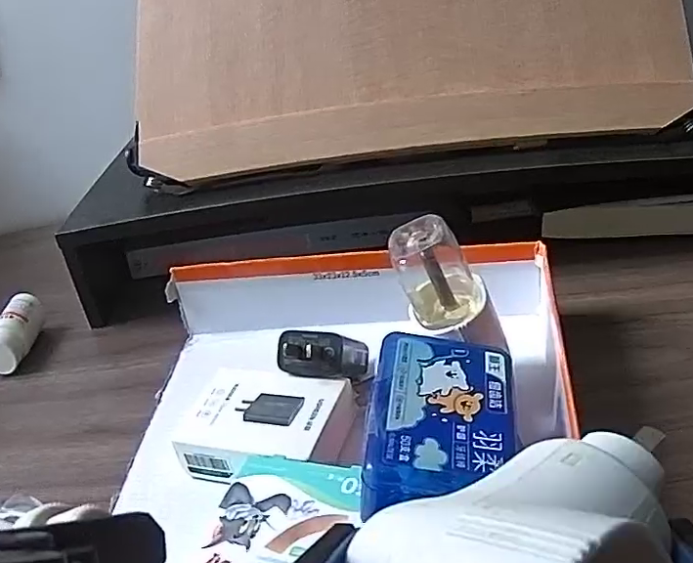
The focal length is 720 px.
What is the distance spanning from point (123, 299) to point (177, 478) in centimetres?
20.7

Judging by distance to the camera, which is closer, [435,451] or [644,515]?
[644,515]

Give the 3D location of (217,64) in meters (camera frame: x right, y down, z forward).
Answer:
(-0.093, -0.149, 0.483)

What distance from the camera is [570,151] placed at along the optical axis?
0.436 meters

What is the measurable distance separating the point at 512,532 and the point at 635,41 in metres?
0.441

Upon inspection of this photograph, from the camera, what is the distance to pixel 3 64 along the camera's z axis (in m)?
0.621

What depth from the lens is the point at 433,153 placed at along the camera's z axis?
0.458 metres

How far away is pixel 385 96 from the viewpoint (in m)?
0.469

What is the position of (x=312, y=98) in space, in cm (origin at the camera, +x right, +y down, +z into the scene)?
(-2.6, -12.1, 47.4)

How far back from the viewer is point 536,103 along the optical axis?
1.451ft

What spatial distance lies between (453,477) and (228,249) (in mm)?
318

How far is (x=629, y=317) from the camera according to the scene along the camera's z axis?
15.97 inches

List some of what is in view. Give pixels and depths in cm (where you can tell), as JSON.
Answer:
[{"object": "black adapter", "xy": [318, 351], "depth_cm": 35.6}, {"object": "black riser", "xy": [405, 204]}, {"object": "upright clear bottle", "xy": [432, 267]}, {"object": "charger box", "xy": [269, 410], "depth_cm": 34.5}, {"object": "blue case", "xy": [439, 420], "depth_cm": 27.4}]

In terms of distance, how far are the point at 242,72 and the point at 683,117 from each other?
0.293 meters

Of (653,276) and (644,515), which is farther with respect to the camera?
(653,276)

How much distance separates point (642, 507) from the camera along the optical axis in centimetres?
11.3

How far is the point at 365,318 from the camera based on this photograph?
17.13 inches

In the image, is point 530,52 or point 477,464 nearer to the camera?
point 477,464
